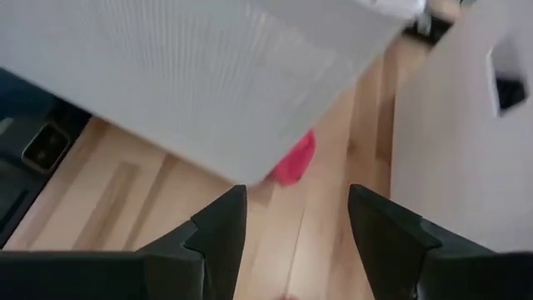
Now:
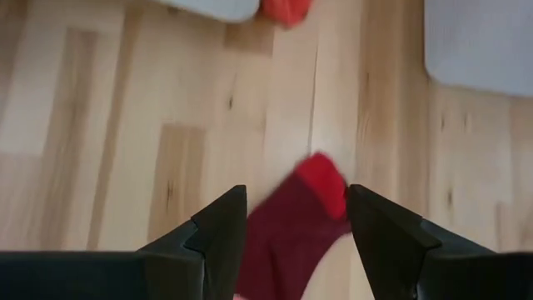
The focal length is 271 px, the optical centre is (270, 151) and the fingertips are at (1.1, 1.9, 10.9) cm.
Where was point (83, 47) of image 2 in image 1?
[127, 178]
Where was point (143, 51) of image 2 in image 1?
[169, 189]
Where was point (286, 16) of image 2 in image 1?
[283, 177]
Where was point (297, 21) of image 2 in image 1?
[292, 182]
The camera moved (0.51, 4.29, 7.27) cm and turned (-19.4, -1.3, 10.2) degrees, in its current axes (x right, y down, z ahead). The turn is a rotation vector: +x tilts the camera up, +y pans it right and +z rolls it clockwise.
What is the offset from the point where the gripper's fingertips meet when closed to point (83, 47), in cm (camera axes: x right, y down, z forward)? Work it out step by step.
Match in image 1: (127, 178)
Lens distortion: small
Without the rotation = (127, 178) rotated by (19.4, 1.3, -10.2) degrees = (132, 110)
Disparity in y = 110 − 47 = 63 px
Pixels from centre = 110 − 151 = -41 px
Depth = (focal length × move down − pixels from centre × move ahead) / disparity = (271 × 4.29 − (-41) × 7.27) / 63 = (1162.59 − (-298.07)) / 63 = 1460.66 / 63 = 23.2 cm
Right of the camera ≈ -16.2 cm
Down from the camera ≈ -9.0 cm
Offset = (right, down, depth) − fingertips = (-16.2, -9.0, 23.2) − (1.1, 1.9, 10.9) = (-17.3, -10.9, 12.3) cm
Would the fingertips close on that exact spot? no
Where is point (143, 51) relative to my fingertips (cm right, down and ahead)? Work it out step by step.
Match in image 1: (169, 189)
Lens distortion: small
Without the rotation = (169, 189) rotated by (19.4, 1.3, -10.2) degrees = (176, 114)
Disparity in y = 114 − 51 = 63 px
Pixels from centre = 114 − 151 = -37 px
Depth = (focal length × move down − pixels from centre × move ahead) / disparity = (271 × 4.29 − (-37) × 7.27) / 63 = (1162.59 − (-268.99)) / 63 = 1431.58 / 63 = 22.7 cm
Right of the camera = (x − centre x) × depth / focal length = (143 − 270) × 22.7 / 271 = -10.6 cm
Down from the camera = (y − centre y) × depth / focal length = (51 − 151) × 22.7 / 271 = -8.4 cm
Offset = (right, down, depth) − fingertips = (-10.6, -8.4, 22.7) − (1.1, 1.9, 10.9) = (-11.7, -10.3, 11.8) cm
Would the fingertips close on that exact spot? no
